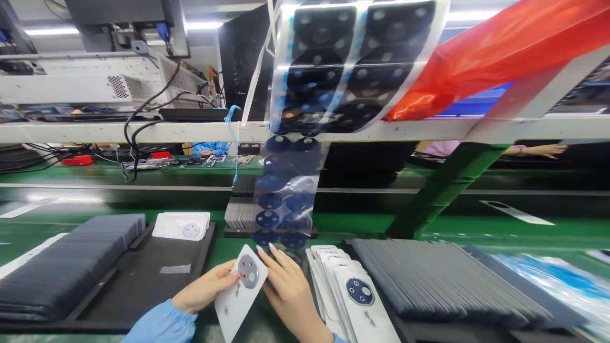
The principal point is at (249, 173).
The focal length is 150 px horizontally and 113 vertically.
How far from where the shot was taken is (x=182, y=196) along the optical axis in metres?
0.849

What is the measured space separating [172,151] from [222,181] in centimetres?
75.6

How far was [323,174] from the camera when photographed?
1077 mm

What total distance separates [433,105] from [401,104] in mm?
46

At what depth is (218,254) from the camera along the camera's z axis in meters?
0.442

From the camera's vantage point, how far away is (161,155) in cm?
131.1

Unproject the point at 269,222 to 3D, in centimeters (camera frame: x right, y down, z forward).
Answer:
(4.2, 13.6, 31.7)

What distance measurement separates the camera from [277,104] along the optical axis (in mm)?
172

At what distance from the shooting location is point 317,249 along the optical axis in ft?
1.386

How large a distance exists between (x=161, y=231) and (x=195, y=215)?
0.409 ft

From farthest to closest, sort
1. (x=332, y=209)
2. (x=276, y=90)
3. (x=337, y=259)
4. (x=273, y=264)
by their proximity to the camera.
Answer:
(x=332, y=209) > (x=337, y=259) > (x=273, y=264) > (x=276, y=90)

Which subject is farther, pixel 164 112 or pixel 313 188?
pixel 164 112

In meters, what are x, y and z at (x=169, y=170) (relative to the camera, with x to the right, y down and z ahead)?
(-0.597, -0.029, 1.143)

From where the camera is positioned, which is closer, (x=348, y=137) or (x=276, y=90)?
(x=276, y=90)

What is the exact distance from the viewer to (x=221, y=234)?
1.685 ft

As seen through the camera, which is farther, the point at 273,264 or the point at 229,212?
the point at 229,212

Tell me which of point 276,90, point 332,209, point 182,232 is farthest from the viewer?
point 332,209

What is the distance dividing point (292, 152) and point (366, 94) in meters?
0.164

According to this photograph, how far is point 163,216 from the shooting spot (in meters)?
0.536

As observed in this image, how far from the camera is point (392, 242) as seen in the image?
40.0 cm

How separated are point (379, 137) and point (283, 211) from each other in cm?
28.6

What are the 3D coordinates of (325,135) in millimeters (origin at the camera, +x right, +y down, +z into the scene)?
(161, -106, 321)

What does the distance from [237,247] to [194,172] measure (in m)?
0.809
